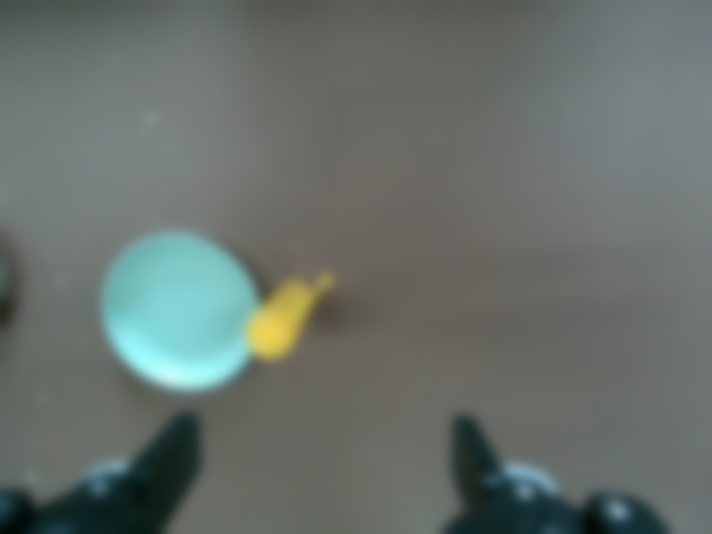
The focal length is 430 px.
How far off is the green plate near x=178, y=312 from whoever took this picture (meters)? 0.552
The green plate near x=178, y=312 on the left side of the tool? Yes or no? yes
